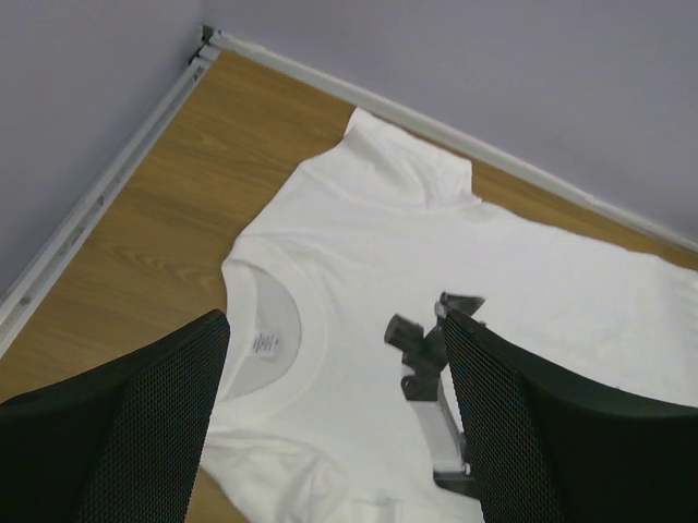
camera frame (x right, y down, z forward): where is the small label relative to the fingertip point, in centimeters?
(-7.6, 5.4, 25.9)

